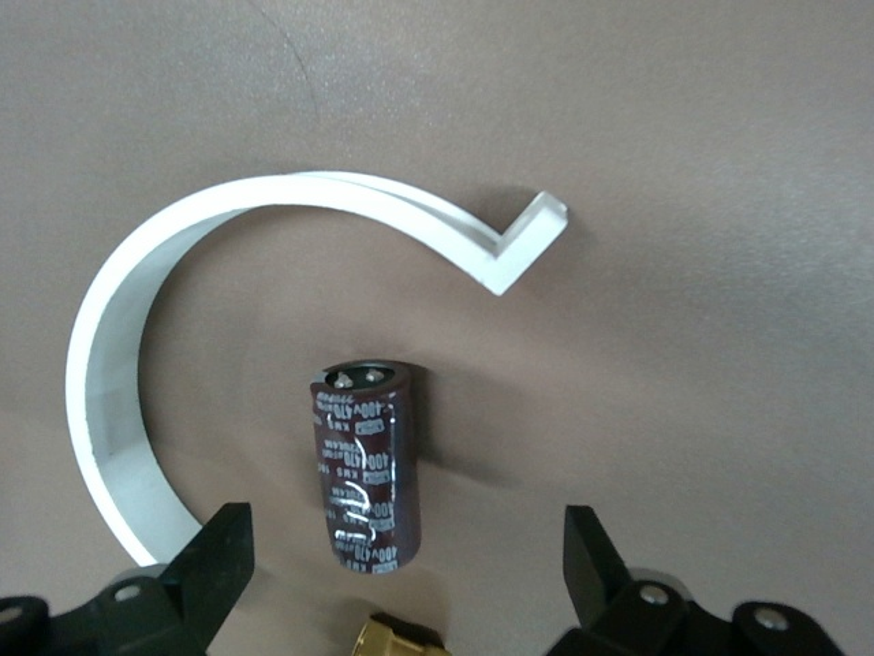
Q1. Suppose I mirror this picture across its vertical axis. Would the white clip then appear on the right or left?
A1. Right.

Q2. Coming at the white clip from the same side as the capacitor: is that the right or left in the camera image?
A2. Right.

